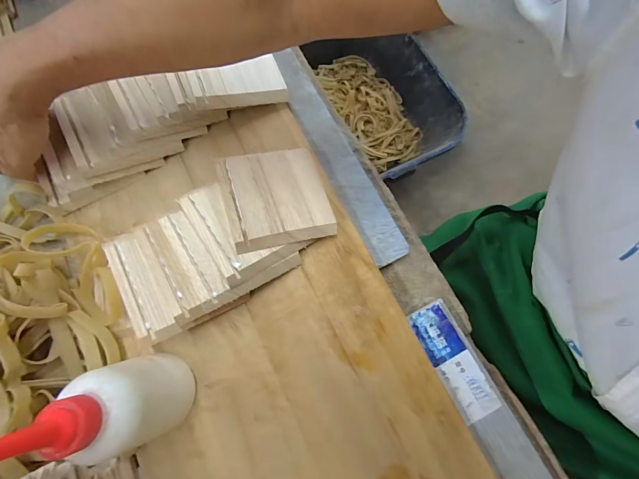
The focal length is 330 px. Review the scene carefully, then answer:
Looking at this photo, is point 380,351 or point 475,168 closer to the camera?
point 380,351

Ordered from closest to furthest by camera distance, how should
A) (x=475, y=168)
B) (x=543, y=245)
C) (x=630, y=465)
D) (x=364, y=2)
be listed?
(x=364, y=2) < (x=543, y=245) < (x=630, y=465) < (x=475, y=168)

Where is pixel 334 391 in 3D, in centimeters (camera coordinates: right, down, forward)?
(1.3, 13.0, 28.3)

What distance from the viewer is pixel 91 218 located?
0.330 m

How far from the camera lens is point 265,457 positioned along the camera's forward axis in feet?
0.890

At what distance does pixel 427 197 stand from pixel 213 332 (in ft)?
3.061

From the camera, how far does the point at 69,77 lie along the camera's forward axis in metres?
0.235

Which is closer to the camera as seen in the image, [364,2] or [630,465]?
[364,2]

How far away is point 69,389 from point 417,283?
283mm

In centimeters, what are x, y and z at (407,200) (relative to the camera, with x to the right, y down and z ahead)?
(28.6, -12.5, 107.1)

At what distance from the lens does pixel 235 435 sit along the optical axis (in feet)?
0.909

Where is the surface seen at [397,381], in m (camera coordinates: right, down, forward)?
(0.067, 0.122, 0.283)

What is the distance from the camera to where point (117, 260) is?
0.923 ft

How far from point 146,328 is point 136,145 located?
0.174 m

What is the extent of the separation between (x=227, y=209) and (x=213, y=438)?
0.637ft

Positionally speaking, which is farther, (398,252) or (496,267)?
(496,267)

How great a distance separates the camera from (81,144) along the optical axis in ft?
1.022

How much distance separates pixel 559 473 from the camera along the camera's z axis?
280 millimetres

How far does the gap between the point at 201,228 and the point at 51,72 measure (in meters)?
0.146

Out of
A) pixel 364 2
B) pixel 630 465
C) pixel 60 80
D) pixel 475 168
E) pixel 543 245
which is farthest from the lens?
pixel 475 168

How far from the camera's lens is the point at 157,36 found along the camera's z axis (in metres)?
0.204

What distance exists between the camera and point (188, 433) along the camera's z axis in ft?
0.911

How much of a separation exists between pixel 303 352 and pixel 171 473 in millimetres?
144
